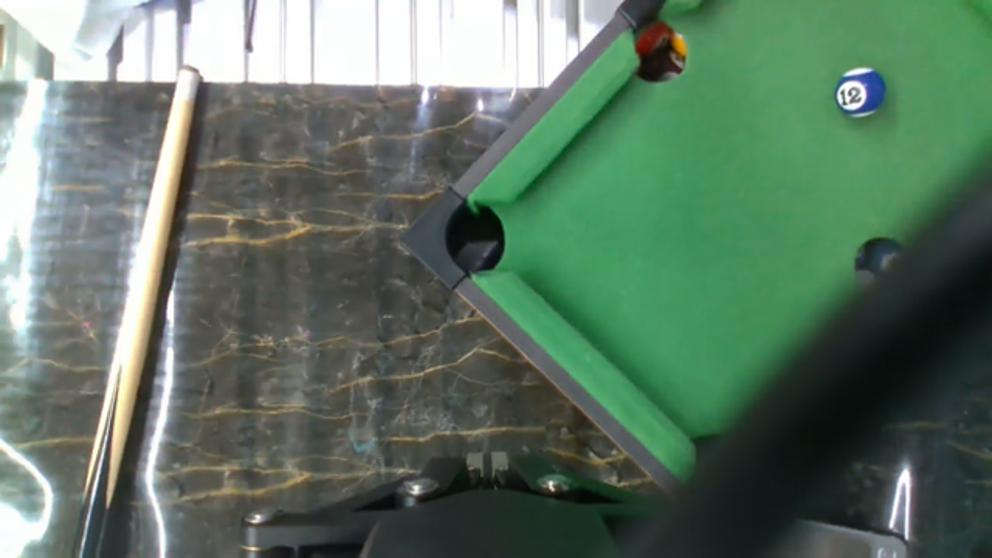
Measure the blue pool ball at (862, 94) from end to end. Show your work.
Real span ≈ 2.5 cm
Opposite edges: (844, 76), (877, 109)
Span in the image = √((877 - 844)² + (109 - 76)²) = 47 px
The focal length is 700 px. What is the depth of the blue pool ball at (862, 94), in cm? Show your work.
Distance = focal length × real span / span in the image = 700 × 2.5 / 47 = 37.2 cm
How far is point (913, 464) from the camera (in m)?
0.436
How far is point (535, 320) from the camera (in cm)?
35.5
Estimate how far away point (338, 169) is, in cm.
42.5
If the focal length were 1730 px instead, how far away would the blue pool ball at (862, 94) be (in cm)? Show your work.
Distance = focal length × real span / span in the image = 1730 × 2.5 / 47 = 92.0 cm
